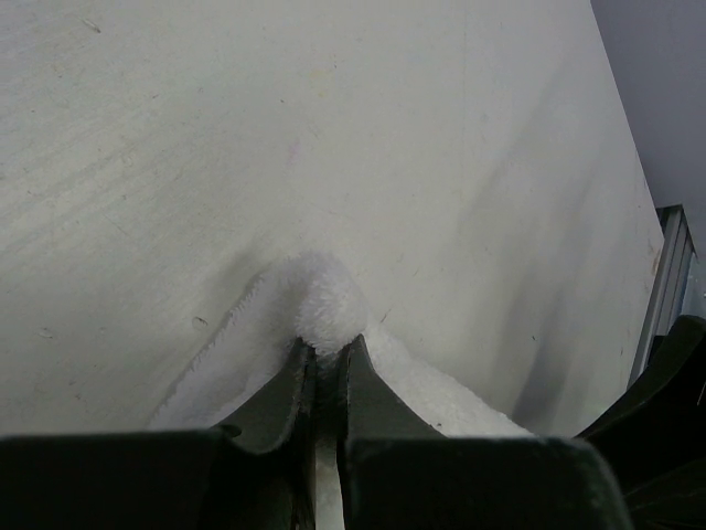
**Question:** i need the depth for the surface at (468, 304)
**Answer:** Roughly 240 mm

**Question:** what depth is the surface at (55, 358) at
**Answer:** Roughly 114 mm

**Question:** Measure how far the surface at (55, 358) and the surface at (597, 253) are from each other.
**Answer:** Roughly 385 mm

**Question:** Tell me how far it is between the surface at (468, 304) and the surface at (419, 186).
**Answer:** Roughly 72 mm

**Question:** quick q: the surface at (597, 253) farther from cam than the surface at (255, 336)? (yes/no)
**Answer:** Yes

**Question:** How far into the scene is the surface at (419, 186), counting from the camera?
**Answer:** Roughly 218 mm

